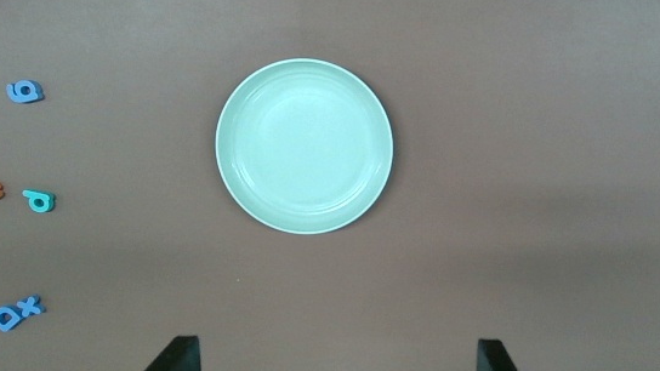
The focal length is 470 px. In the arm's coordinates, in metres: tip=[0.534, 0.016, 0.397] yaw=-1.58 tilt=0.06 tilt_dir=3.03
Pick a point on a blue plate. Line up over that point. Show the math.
Blue plate: pixel (305, 135)
Spot straight below the gripper: (363, 171)
Offset right in the image ≈ -0.067 m
Offset up in the image ≈ 0.043 m
Image right, in the arm's axes = (cos(yaw), sin(yaw)) = (cos(-1.58), sin(-1.58)) = (-0.009, -1.000)
Image up, in the arm's axes = (-sin(yaw), cos(yaw)) = (1.000, -0.009)
Move = offset right * image right + offset up * image up = -0.067 * (-0.009, -1.000) + 0.043 * (1.000, -0.009) = (0.044, 0.067) m
Target = tip + move = (0.534, 0.016) + (0.044, 0.067) = (0.578, 0.083) m
Length of the move = sqrt(0.044^2 + 0.067^2) = 0.080 m
Lined up already (within 0.02 m)? 0.080 >= 0.02, so no
